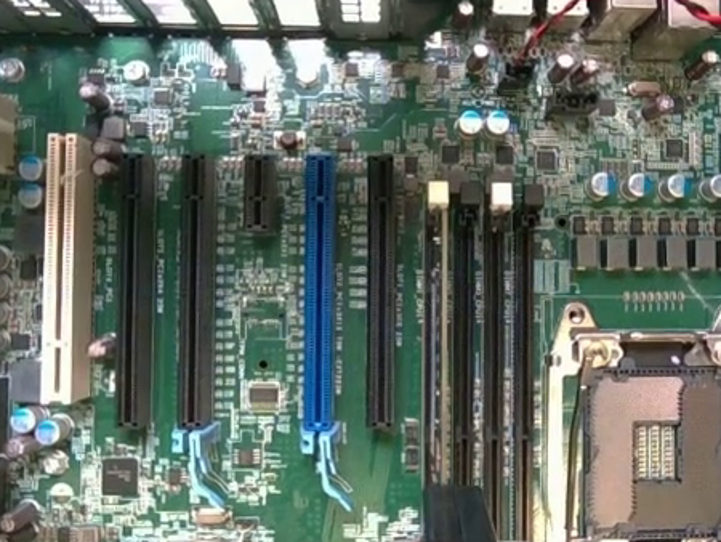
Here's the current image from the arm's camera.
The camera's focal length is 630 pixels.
The image puts the spot at pixel 487,275 at a depth of 8.4 inches.
As the crow flies, the spot at pixel 117,384 to the spot at pixel 625,230 is 7.0 inches.
The distance from the camera to the spot at pixel 625,230 comes out to 8.4 inches.
The camera sees the spot at pixel 117,384 at a depth of 8.3 inches.
The spot at pixel 455,311 appears at a camera distance of 8.4 inches.
